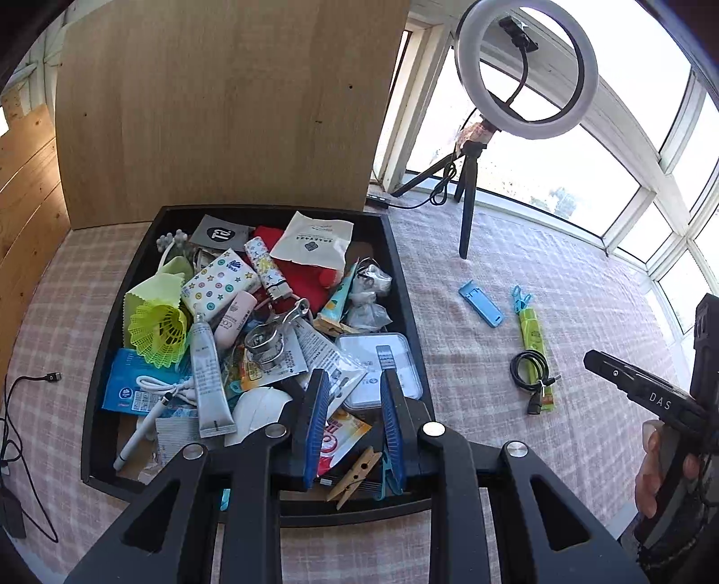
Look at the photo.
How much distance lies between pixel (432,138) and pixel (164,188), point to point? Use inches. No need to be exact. 19 in.
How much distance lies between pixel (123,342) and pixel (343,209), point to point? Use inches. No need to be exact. 13 in.
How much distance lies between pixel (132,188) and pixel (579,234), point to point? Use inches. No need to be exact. 44 in.
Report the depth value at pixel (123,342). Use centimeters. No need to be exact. 21 cm.
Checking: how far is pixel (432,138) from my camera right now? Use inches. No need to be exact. 18 in.
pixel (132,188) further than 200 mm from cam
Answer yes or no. Yes.
